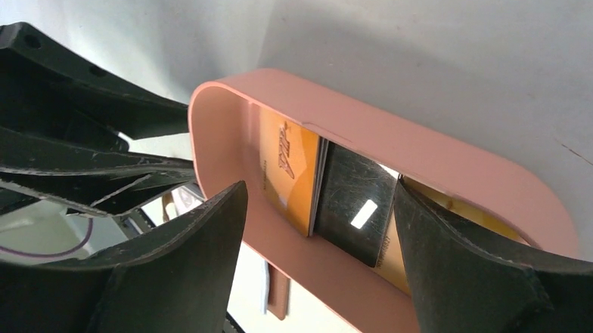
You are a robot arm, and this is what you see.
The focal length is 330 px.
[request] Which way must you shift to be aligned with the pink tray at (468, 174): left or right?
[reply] Right
